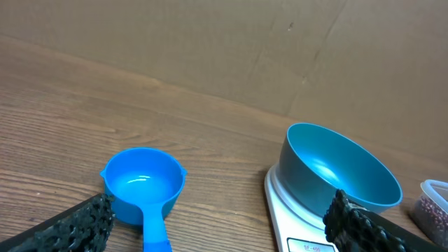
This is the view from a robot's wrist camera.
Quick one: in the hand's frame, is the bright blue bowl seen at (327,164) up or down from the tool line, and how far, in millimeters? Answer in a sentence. The TCP, moving up or down in the gripper's own frame to center on the bright blue bowl seen at (327,164), needs to go 167 mm down.
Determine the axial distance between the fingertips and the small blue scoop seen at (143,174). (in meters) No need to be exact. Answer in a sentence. The small blue scoop seen at (143,174) lies ahead of the gripper tips, along the gripper axis, by 0.17 m.
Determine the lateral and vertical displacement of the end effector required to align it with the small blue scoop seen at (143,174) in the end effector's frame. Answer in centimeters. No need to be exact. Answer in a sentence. To line the gripper up with the small blue scoop seen at (143,174) in its own frame, it should move 11 cm to the left and 12 cm down.
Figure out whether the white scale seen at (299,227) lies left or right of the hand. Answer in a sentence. The white scale seen at (299,227) lies to the gripper's right.
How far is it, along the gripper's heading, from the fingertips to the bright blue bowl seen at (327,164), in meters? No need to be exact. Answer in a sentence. The fingertips would draw even with the bright blue bowl seen at (327,164) after a forward move of 0.26 m.
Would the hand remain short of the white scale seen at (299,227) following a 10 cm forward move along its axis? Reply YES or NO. YES
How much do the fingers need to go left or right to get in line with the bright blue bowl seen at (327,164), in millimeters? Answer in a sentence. Seen from the wrist camera, the bright blue bowl seen at (327,164) is offset from the fingertips by 182 mm to the right.
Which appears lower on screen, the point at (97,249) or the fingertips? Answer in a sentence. In the image, the point at (97,249) appears lower than the fingertips.
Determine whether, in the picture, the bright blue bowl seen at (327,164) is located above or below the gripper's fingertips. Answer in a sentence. The bright blue bowl seen at (327,164) appears above the gripper's fingertips in the picture.
